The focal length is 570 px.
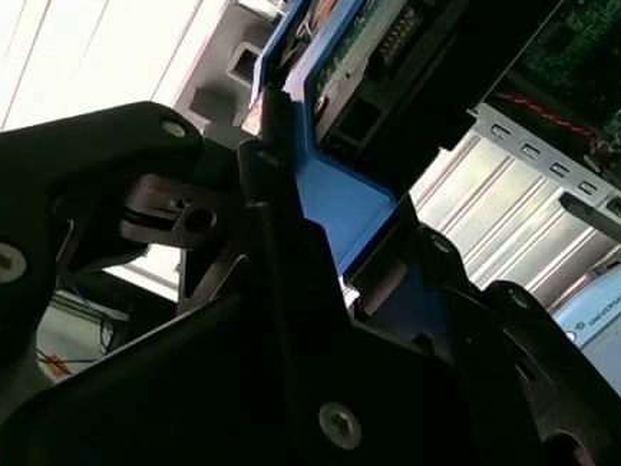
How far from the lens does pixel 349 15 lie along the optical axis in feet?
0.49

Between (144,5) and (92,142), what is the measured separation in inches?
14.93

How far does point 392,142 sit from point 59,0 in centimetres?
39.2

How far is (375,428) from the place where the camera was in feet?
0.24

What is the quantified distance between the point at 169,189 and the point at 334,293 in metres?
0.04

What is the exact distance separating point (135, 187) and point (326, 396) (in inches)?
2.08

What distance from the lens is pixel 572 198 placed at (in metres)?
0.38

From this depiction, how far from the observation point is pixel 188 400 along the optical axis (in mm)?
68

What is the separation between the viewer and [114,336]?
58.28 inches

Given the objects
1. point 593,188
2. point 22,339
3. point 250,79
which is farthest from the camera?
point 250,79

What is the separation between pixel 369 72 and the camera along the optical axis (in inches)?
5.02

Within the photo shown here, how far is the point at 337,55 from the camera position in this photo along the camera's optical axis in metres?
0.15

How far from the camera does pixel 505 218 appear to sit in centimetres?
54.8

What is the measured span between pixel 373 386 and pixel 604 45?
43.9 cm

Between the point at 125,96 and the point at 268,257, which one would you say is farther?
the point at 125,96

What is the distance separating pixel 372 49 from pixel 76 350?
1651 millimetres

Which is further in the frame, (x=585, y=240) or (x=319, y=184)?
(x=585, y=240)

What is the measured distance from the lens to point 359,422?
2.87 inches

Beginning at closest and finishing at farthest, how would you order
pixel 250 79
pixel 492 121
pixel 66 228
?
pixel 66 228 < pixel 492 121 < pixel 250 79

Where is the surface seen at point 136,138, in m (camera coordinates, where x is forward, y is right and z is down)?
(0.099, -0.031, -0.017)

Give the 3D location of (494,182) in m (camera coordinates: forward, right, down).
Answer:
(0.524, 0.167, -0.046)

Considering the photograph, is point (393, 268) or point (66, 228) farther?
point (393, 268)

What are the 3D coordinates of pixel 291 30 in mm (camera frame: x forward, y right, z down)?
(218, -7, -79)
